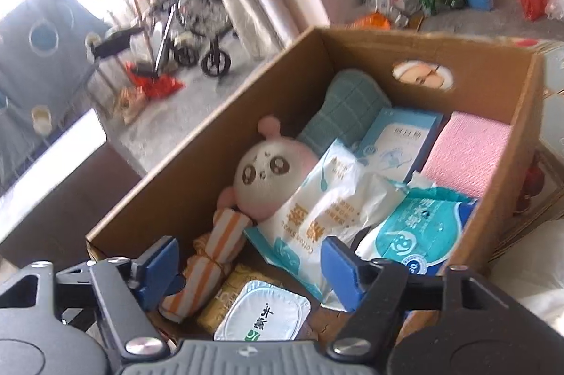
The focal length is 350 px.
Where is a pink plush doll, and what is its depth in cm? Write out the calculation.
Position in the image: (271, 171)
Edges: (248, 216), (290, 138)
Apparent size = √((290 − 248)² + (216 − 138)²) = 89 px
Real size ≈ 9.3 cm
Depth = focal length × real size ÷ apparent size = 350 × 9.3 ÷ 89 = 36.6 cm
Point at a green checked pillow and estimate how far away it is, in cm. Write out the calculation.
Position in the image: (351, 100)
Edges: (324, 99), (364, 135)
Apparent size = √((364 − 324)² + (135 − 99)²) = 54 px
Real size ≈ 6.3 cm
Depth = focal length × real size ÷ apparent size = 350 × 6.3 ÷ 54 = 40.8 cm
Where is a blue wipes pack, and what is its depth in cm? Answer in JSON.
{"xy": [417, 232], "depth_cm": 24.7}
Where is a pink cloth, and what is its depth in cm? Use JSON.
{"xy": [469, 157], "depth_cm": 29.9}
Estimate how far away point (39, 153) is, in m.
2.06
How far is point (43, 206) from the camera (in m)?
1.04
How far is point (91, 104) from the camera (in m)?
2.28
